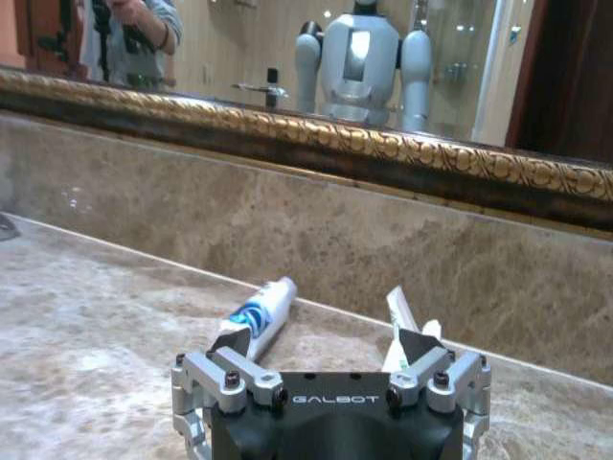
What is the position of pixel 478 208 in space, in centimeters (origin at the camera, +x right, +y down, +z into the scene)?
(19.2, -2.3, 35.2)

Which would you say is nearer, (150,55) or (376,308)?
(376,308)

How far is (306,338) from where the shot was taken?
1.129 feet

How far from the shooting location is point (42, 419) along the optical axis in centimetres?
21.6

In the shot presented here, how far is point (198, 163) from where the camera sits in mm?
423

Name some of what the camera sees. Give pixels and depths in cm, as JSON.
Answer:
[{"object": "tube", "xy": [257, 319], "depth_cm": 28.6}]

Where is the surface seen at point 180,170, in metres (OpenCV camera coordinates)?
(-0.180, -0.069, 0.431)

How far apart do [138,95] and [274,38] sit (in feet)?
6.67

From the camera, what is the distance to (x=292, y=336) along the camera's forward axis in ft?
1.12

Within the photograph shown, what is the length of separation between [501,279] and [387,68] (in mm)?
758

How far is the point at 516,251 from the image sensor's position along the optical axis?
347 millimetres

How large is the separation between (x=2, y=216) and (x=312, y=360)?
495mm

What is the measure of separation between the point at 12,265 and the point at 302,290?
363mm

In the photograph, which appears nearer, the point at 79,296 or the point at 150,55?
the point at 79,296

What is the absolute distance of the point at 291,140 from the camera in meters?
0.38

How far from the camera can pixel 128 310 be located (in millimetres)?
339

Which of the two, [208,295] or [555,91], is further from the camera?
[555,91]

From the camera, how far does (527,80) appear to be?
3.435 ft
